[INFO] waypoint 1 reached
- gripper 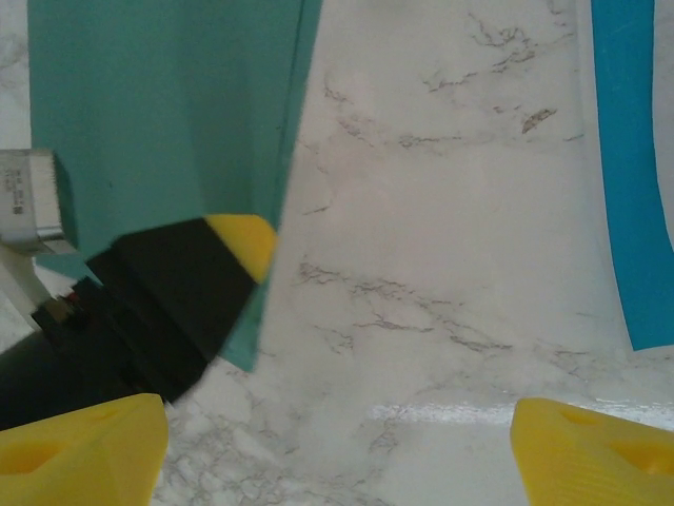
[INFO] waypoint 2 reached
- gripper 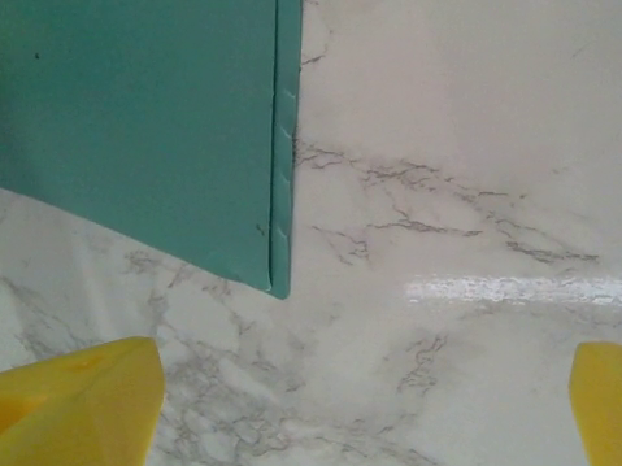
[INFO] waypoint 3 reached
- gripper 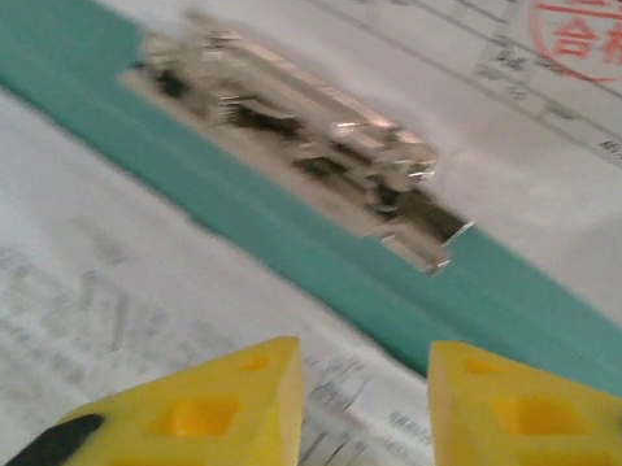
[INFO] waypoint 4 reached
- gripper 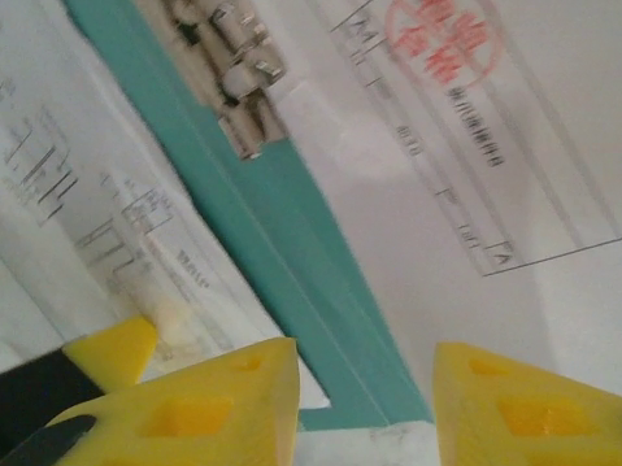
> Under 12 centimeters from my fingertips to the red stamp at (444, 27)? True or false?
true
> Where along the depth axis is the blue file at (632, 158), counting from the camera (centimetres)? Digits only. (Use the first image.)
16.1
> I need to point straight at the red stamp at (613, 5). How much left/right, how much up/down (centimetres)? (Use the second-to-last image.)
right by 4.3 / up by 6.0
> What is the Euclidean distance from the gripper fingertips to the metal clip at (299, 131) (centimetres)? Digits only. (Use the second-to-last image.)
6.1
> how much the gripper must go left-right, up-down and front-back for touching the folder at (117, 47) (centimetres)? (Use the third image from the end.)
left by 12.1 / up by 2.2 / forward by 17.6
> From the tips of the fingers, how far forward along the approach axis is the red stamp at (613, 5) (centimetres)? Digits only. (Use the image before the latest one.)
2.3
